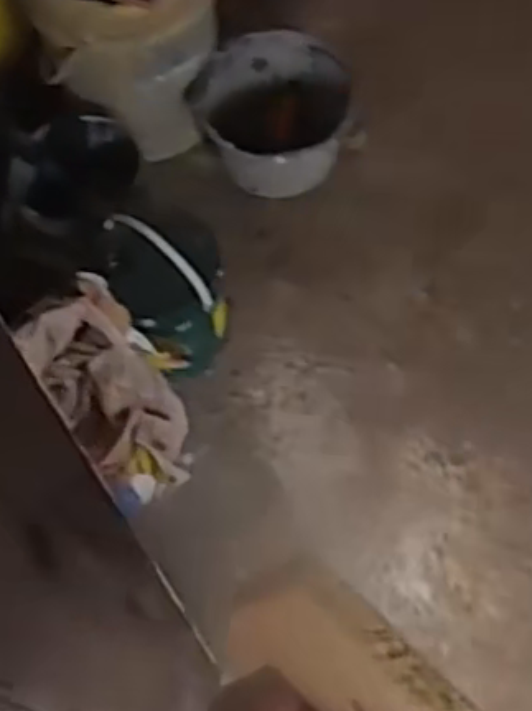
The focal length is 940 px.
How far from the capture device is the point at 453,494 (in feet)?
4.520

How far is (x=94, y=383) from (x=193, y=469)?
0.250 m

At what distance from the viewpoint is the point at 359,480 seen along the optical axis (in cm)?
139.4

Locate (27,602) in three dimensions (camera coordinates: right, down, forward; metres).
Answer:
(-0.134, 0.136, 0.561)

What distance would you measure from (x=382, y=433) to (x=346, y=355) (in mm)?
142

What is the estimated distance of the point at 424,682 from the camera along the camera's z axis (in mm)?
342

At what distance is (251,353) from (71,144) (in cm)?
44.1

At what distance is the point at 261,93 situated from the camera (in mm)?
1553

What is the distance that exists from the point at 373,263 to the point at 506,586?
1.717 ft

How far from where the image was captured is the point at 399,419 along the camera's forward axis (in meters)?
1.430

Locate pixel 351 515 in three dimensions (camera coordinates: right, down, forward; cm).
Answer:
(12.1, 21.9, 137.0)

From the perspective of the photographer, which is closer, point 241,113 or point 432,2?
point 432,2

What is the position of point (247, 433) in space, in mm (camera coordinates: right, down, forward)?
(-26, 109, 1422)

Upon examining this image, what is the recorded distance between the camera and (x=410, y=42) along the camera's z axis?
1.412 meters

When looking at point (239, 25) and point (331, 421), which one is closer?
point (331, 421)

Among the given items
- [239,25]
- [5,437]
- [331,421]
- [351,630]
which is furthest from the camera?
[239,25]

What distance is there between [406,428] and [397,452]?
4.0 cm

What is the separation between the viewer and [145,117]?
1460 mm

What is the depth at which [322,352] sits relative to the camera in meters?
1.495

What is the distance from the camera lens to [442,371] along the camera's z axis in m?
1.450

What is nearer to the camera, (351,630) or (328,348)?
(351,630)

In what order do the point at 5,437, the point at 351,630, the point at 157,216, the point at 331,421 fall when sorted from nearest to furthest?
the point at 351,630
the point at 5,437
the point at 157,216
the point at 331,421

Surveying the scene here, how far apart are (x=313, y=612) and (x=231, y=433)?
3.590 feet
